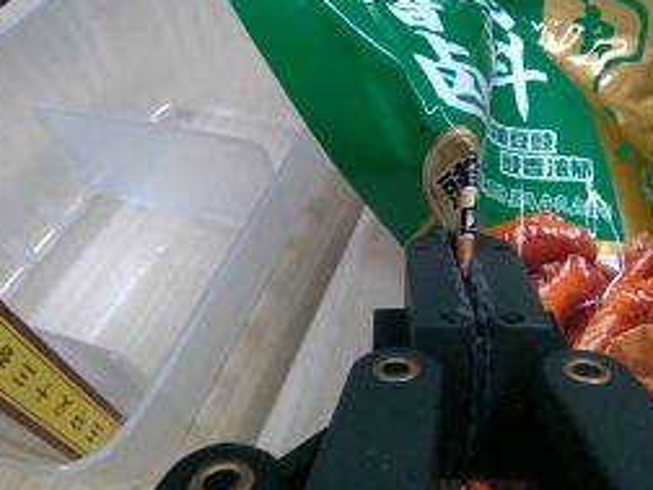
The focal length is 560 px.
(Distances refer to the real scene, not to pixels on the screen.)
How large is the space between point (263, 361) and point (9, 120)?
0.168 metres

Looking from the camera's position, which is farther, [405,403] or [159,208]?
[159,208]

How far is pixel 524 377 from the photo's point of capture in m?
0.075

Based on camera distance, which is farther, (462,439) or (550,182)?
(550,182)

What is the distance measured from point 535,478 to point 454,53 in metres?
0.085

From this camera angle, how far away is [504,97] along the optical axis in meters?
0.143

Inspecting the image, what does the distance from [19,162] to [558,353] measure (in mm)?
294

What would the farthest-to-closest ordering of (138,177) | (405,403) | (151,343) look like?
(138,177)
(151,343)
(405,403)

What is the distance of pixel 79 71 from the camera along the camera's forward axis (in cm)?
31.9

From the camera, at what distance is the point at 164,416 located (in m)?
0.209

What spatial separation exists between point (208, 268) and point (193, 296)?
1.7 cm

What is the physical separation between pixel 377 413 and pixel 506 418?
26 mm

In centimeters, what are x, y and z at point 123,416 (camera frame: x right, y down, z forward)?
(-7.9, 6.8, 23.7)

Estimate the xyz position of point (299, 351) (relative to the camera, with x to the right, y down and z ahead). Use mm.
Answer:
(-11, 47, 253)

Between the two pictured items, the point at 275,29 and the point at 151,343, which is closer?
the point at 275,29

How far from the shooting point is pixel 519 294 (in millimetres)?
82

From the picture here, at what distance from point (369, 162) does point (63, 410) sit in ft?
0.499

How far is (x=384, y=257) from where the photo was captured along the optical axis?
27.6cm

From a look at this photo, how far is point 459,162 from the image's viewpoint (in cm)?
10.7

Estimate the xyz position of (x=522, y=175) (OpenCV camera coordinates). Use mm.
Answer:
(50, -18, 139)

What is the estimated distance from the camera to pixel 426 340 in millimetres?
76

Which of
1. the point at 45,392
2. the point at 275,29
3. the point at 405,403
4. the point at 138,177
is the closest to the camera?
the point at 405,403

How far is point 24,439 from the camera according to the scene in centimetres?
20.7
